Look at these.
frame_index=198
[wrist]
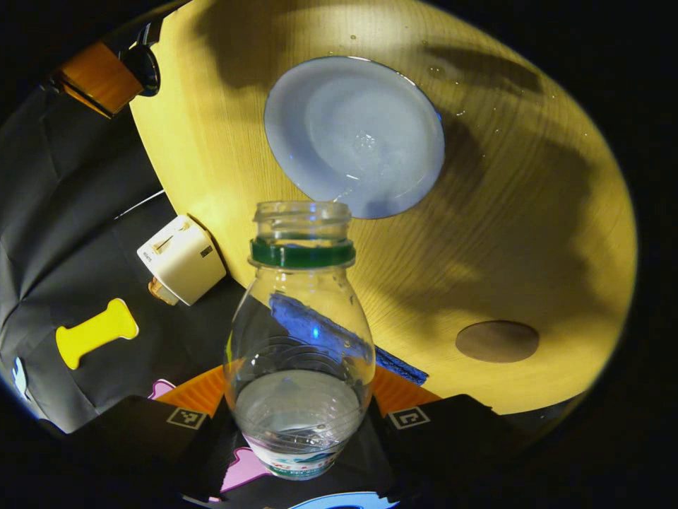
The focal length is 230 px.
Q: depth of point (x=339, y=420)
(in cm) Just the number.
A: 6.5
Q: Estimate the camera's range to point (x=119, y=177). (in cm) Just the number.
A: 43.7
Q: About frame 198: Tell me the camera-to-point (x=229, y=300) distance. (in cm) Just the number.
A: 53.2
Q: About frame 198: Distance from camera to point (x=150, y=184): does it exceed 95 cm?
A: No.
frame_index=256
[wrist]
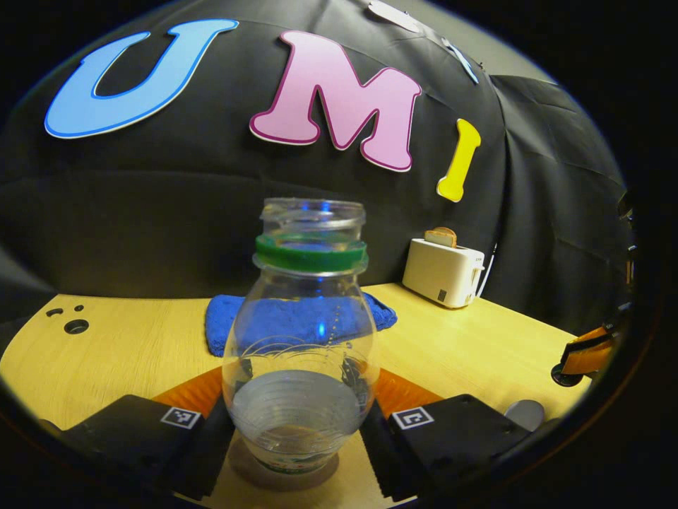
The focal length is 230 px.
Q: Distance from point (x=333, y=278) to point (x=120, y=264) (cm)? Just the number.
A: 36.1
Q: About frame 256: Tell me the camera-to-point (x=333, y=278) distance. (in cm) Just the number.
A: 8.5
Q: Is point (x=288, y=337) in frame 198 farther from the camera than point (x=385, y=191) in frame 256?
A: No.
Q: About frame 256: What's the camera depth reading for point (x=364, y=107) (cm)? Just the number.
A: 32.0
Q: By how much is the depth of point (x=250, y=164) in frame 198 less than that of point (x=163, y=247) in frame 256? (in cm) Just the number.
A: 5.7
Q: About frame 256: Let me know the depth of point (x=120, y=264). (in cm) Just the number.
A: 22.6
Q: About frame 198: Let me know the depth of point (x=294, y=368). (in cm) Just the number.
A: 7.1
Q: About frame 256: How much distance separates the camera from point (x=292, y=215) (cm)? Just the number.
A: 8.1
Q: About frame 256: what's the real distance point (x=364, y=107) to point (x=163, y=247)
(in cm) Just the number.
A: 43.0
